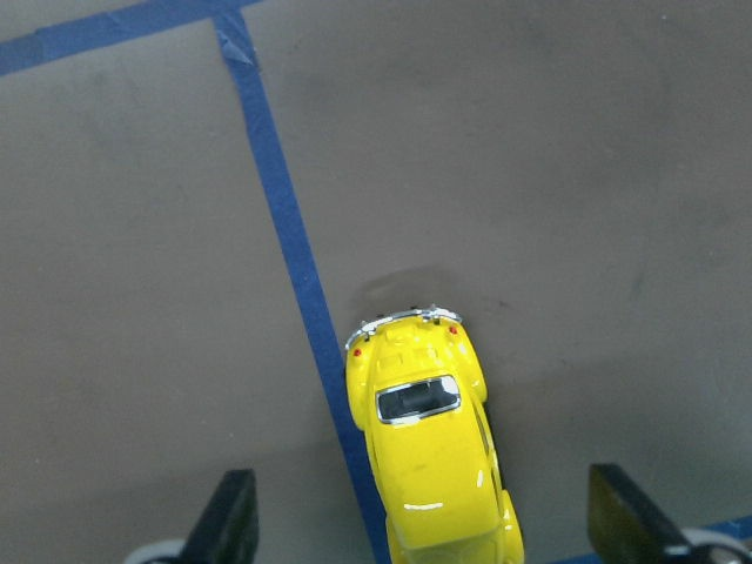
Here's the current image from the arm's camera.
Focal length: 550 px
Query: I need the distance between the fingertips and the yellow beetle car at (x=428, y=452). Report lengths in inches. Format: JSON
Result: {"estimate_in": 0.3}
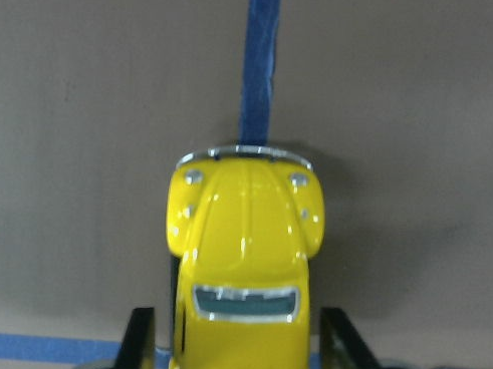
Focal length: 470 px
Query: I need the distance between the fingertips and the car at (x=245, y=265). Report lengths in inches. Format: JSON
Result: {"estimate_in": 1.6}
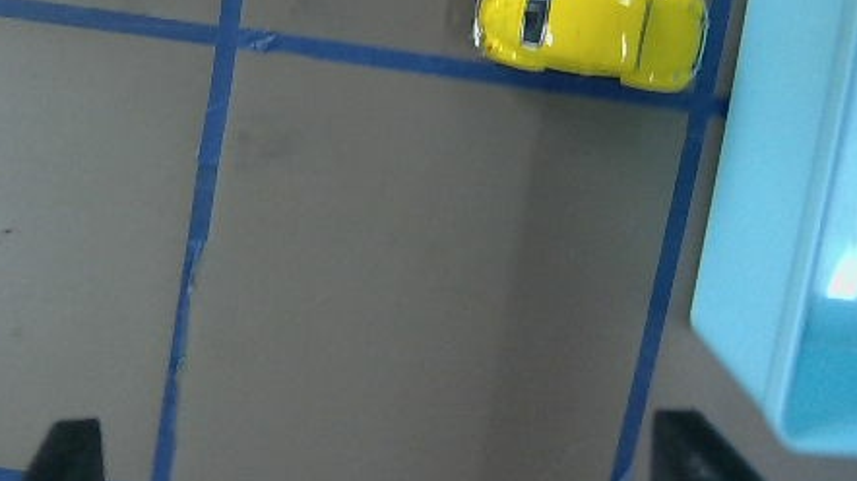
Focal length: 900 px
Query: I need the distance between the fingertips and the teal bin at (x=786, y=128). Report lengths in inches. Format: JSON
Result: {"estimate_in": 12.0}
